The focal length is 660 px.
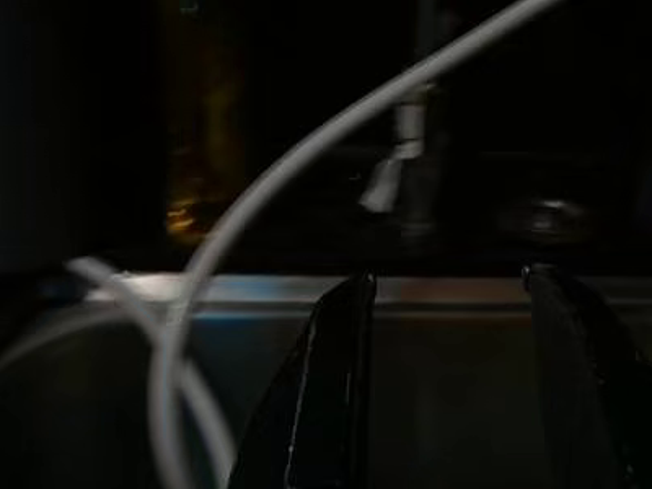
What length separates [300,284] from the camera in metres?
0.469

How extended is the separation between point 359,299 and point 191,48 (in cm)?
37.3

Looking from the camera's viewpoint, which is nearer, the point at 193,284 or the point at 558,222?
the point at 193,284

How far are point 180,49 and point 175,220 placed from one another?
12.1 centimetres

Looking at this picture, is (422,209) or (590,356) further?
(422,209)

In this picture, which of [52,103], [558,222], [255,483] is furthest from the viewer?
[558,222]

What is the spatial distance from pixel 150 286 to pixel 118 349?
4.5 centimetres

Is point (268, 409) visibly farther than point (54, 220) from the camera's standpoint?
No

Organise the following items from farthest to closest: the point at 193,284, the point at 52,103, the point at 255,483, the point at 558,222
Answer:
the point at 558,222 > the point at 52,103 > the point at 193,284 > the point at 255,483

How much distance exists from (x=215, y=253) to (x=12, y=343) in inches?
6.38

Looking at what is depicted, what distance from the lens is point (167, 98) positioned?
44.6cm

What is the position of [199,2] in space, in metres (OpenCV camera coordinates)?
(-0.081, -0.156, 0.421)

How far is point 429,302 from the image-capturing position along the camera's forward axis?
462 mm

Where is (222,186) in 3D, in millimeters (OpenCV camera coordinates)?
(-72, -42, 474)

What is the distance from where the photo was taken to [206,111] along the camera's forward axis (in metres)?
0.448

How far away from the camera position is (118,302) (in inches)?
17.69

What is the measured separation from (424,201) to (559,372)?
38.9cm

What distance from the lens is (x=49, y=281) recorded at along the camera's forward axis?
17.95 inches

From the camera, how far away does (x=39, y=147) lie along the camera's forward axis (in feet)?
1.383

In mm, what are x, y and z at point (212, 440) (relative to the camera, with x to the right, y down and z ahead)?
(-67, 117, 415)

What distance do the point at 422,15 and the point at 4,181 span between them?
0.283m

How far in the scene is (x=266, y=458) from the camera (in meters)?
0.071

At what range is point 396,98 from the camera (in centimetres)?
35.7
